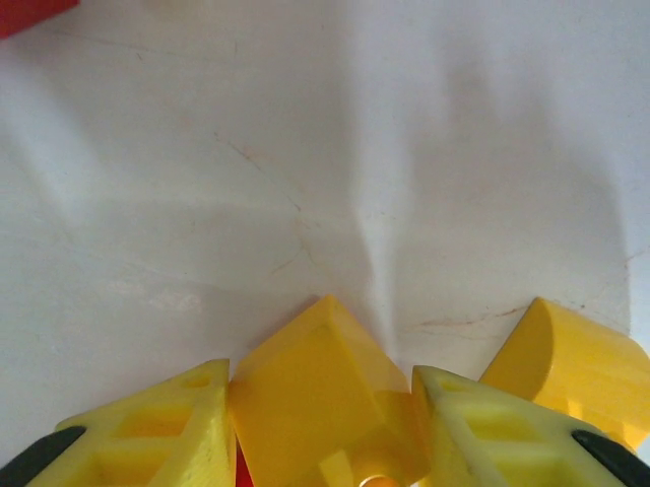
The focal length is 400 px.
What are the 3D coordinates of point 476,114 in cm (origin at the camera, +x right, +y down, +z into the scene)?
(3.5, -2.9, 9.0)

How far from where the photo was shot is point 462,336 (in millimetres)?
107

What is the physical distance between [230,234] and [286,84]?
1.46 inches

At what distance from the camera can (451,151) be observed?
9.2 centimetres

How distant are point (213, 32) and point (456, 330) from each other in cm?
9.3

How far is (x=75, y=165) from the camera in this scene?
0.091m

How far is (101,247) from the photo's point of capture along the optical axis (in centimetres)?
9.7

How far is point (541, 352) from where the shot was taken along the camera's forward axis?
0.312ft

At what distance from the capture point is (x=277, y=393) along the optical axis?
84 millimetres

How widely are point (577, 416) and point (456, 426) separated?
0.045m

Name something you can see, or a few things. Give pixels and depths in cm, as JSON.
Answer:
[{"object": "yellow plastic brick", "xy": [306, 359], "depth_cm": 8.6}]

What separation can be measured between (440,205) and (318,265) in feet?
0.108

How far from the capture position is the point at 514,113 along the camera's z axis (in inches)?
3.54

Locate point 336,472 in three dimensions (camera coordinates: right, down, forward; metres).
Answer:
(0.003, 0.045, 0.079)

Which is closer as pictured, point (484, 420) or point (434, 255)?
point (484, 420)

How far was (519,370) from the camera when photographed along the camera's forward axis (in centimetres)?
9.9
